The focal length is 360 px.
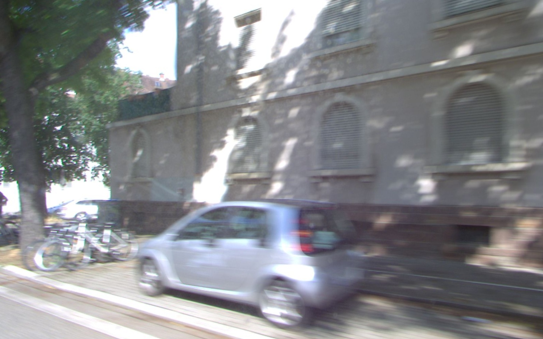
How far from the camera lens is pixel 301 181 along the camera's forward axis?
9552 mm

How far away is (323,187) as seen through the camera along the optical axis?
915 cm

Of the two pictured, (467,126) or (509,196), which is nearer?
(509,196)

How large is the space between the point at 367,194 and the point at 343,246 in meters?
4.12

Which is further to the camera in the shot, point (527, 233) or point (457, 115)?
point (457, 115)

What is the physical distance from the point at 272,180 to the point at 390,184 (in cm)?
341

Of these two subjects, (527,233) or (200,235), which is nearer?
(200,235)

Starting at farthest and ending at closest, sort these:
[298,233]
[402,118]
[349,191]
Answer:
[349,191] > [402,118] > [298,233]

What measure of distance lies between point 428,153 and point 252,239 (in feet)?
16.3

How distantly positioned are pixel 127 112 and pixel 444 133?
11.9 meters

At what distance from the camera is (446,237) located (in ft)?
23.7

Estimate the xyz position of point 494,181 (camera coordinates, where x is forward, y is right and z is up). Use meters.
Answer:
(6.82, 4.49, -0.23)

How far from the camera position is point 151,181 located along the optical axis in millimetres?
13358

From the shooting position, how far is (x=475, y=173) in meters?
6.99

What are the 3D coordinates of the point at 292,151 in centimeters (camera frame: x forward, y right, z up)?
(975, 59, 47)

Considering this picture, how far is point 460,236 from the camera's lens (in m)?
7.17

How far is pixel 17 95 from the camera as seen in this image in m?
8.97

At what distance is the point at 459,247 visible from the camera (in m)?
7.03

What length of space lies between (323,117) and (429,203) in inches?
134

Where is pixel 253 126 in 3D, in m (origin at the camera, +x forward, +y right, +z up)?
(10.82, -0.53, 1.23)

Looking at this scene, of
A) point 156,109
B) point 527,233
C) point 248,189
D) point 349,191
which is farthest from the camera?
point 156,109

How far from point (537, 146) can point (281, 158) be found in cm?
595

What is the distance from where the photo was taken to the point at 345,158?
8.92 m
